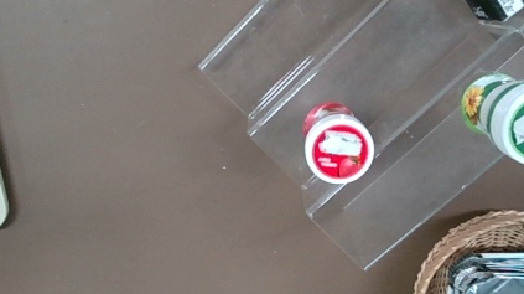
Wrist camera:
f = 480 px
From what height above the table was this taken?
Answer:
The camera is 53.7 cm above the table.
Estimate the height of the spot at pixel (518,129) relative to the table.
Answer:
Measured up from the table, the spot at pixel (518,129) is at 23.2 cm.
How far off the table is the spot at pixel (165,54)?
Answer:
The spot at pixel (165,54) is 0.0 cm above the table.
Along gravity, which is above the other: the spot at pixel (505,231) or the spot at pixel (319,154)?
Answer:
The one that's higher is the spot at pixel (319,154).
